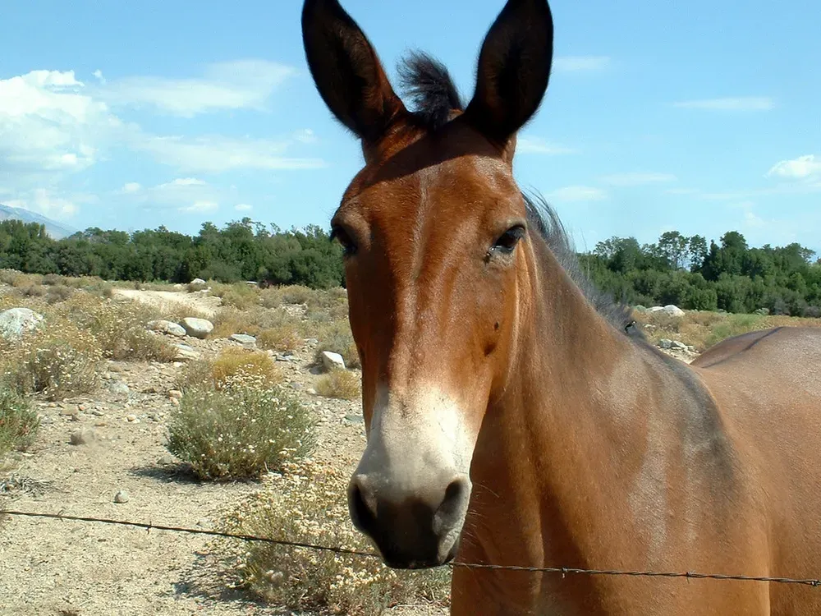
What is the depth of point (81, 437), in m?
8.24
